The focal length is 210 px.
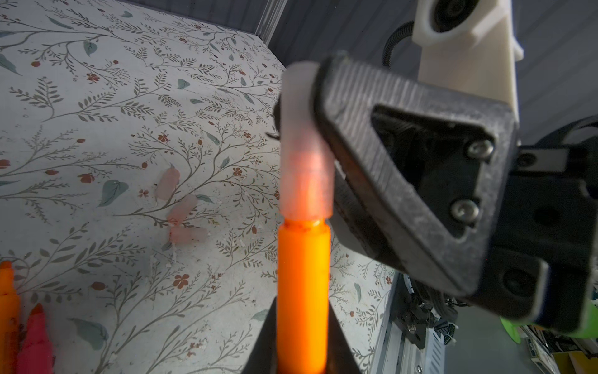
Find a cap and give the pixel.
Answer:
[306, 146]

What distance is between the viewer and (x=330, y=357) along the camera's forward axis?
0.062 metres

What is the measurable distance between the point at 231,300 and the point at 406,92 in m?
0.239

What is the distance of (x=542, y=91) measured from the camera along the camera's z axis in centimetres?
43.2

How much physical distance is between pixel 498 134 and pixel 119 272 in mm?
266

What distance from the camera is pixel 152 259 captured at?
203 millimetres

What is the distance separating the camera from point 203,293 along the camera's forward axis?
0.213 meters

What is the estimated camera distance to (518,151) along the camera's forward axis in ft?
0.257

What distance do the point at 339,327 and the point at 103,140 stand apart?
30.3 cm

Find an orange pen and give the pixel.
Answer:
[303,285]

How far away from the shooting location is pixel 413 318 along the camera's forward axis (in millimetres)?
353

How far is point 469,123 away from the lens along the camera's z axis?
64 mm

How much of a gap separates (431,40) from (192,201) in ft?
0.857

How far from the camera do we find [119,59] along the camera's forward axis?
0.312 meters

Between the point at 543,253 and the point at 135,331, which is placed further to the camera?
the point at 135,331

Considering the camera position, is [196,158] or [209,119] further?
[209,119]

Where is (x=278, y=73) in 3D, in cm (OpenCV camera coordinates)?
(-6.0, -30.4, 60.5)

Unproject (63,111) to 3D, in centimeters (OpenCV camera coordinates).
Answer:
(-25.9, -7.7, 23.0)

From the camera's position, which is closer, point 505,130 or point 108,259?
point 505,130
